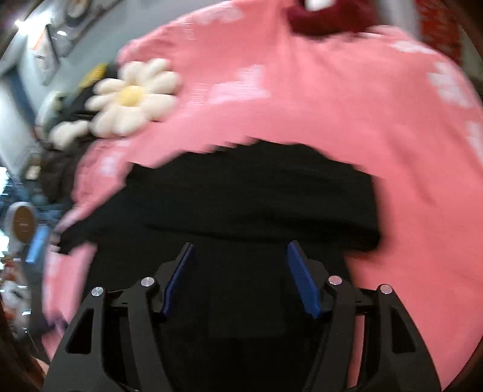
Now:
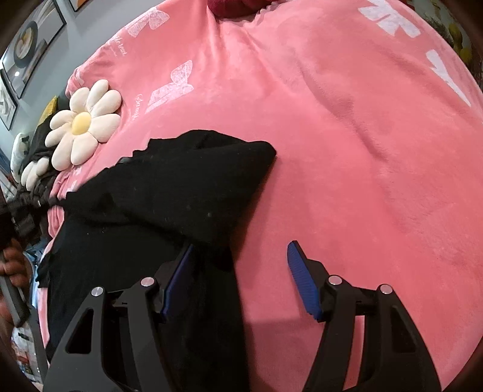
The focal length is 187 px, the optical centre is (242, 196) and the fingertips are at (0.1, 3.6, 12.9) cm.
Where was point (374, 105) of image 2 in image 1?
[430, 162]
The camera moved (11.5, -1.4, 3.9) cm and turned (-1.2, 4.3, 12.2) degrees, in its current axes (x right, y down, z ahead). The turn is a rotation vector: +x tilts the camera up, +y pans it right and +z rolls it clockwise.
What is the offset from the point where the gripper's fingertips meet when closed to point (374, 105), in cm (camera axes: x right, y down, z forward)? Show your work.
Same point in image 1: (430, 162)
Lens distortion: too large to triangulate
Estimated depth: about 16.0 cm
Right of the camera: about 15.6 cm
Down from the camera: about -10.8 cm
Offset = (right, down, depth) - fingertips = (15.6, -10.8, 16.0) - (0.1, 3.6, 12.9) = (15.5, -14.4, 3.1) cm
Would the fingertips close on that exact spot? no
